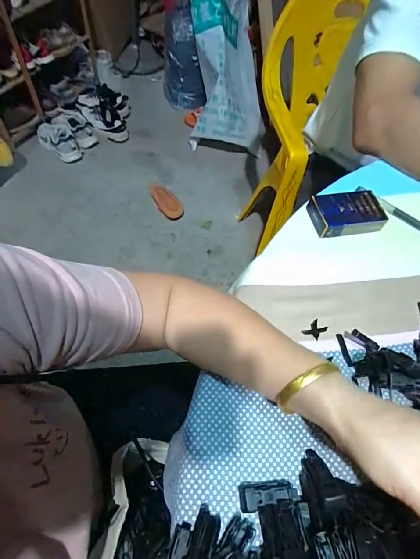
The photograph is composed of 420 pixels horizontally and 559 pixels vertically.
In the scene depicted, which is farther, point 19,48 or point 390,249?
point 19,48

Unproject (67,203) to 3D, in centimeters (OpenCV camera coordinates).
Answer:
(-78.9, -40.8, 182.2)

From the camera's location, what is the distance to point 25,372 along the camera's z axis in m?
0.215

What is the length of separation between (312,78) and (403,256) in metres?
0.962

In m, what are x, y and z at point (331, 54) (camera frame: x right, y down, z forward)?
(0.387, -0.707, 1.108)

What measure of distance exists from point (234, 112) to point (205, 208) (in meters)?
0.572

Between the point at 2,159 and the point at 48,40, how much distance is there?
0.648m

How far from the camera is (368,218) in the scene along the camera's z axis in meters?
0.430

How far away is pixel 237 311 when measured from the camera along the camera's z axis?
28.9 centimetres

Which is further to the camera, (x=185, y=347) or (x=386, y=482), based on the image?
(x=185, y=347)

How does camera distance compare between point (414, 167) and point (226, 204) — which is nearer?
point (414, 167)

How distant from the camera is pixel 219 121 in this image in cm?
177.7

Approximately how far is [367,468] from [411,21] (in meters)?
0.663

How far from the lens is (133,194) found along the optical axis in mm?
1632

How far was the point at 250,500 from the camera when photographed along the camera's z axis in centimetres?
25.1

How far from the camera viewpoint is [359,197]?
0.445 meters

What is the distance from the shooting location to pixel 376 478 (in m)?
0.177

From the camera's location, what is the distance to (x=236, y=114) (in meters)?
1.797

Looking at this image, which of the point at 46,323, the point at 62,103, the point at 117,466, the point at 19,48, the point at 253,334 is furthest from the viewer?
the point at 62,103

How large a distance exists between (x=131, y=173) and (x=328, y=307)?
1.564 metres

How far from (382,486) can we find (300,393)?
70mm

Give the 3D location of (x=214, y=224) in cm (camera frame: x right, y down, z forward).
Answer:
(2.3, -25.5, 157.1)

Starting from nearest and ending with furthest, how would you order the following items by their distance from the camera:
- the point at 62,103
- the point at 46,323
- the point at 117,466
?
the point at 46,323 < the point at 117,466 < the point at 62,103
